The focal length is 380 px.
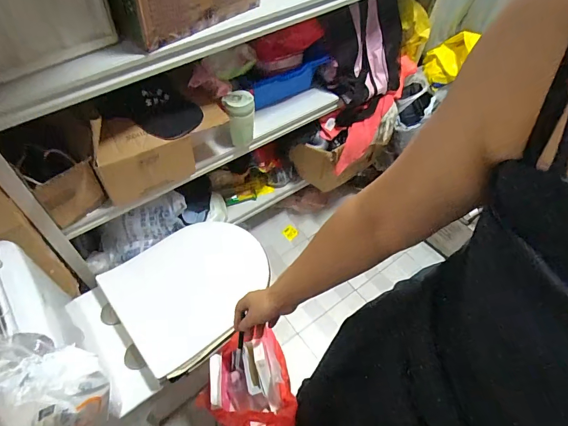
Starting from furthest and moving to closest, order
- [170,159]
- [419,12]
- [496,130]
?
1. [419,12]
2. [170,159]
3. [496,130]

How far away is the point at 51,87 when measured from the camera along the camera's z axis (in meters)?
0.703

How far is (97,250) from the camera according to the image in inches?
43.85

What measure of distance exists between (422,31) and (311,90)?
18.34 inches

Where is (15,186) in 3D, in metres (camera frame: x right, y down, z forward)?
(-0.563, -0.055, 0.763)

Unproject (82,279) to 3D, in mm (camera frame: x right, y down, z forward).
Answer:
(-596, 197, 1082)

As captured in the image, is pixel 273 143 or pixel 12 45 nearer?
pixel 12 45

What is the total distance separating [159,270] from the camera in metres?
1.072

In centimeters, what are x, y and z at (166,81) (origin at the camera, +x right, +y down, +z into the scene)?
(-28.9, -32.4, 90.4)

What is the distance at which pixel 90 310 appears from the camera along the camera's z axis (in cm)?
98.5

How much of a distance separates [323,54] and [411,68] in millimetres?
434

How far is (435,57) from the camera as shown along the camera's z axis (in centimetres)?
141.8

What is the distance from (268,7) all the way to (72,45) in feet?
1.479

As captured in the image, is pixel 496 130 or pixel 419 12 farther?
pixel 419 12

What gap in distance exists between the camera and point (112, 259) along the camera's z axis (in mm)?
1144

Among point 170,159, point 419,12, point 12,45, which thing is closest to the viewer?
point 12,45

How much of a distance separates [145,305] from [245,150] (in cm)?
53.3

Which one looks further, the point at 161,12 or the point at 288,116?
the point at 288,116

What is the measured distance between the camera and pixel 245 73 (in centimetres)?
106.2

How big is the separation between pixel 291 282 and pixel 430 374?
0.223 metres

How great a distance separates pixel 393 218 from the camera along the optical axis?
0.392 m

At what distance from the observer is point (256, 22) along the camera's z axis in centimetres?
86.9

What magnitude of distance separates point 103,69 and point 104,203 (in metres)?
0.347
